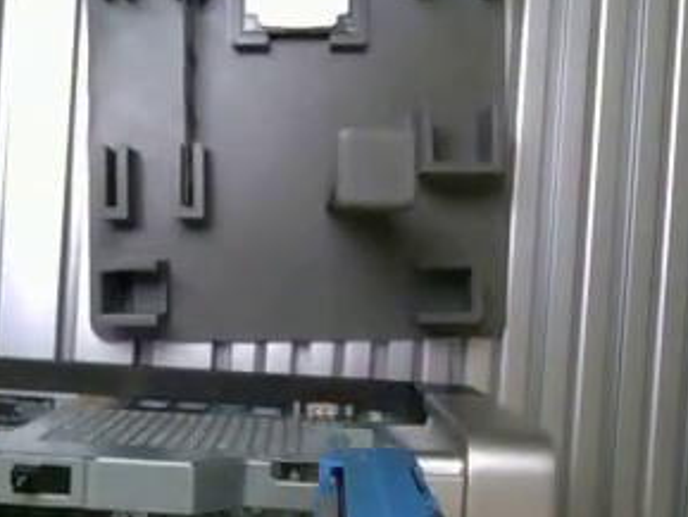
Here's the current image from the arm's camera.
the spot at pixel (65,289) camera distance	18 inches.
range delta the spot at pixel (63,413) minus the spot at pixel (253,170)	-3 inches.
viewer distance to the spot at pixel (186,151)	17 inches.
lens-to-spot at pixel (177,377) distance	18 inches.
